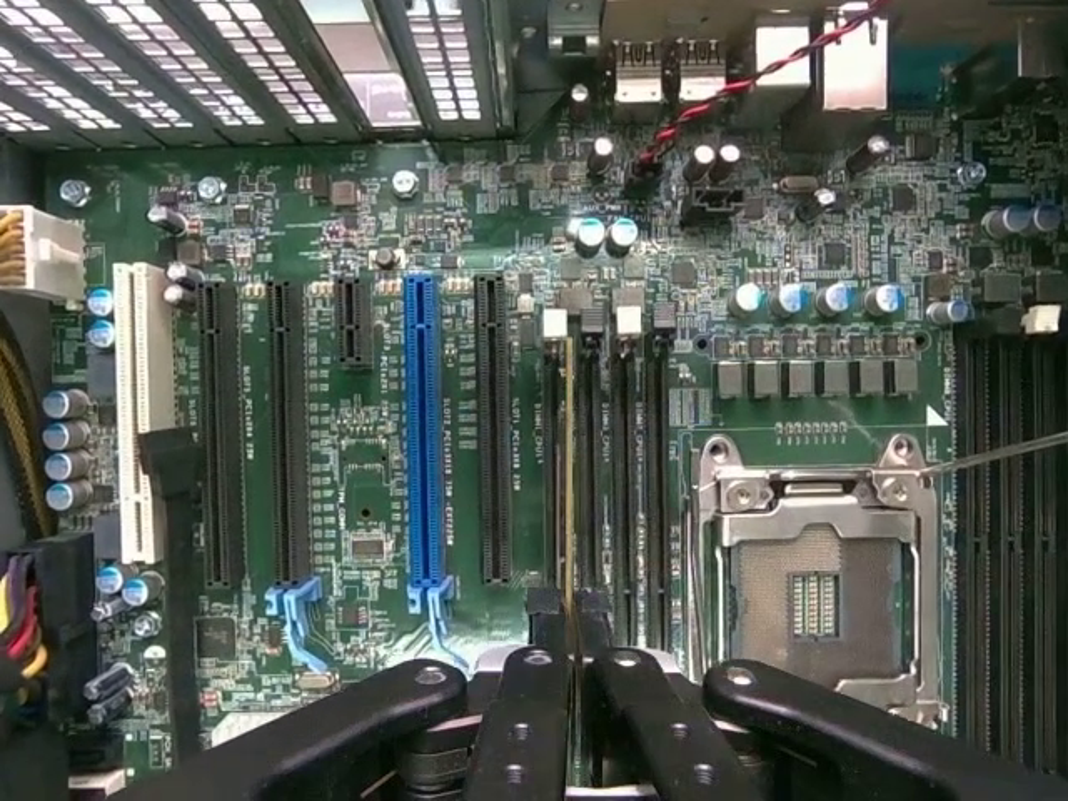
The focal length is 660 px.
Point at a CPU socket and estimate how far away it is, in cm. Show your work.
Location: (813, 584)
Endpoints: (708, 582), (939, 579)
Size in the image = sqrt((939 - 708)^2 + (582 - 579)^2) = 231 px
True size: about 7.1 cm
Distance = focal length * true size / size in the image = 660 * 7.1 / 231 = 20.3 cm
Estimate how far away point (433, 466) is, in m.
0.189
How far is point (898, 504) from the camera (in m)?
0.194
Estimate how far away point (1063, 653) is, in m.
0.197
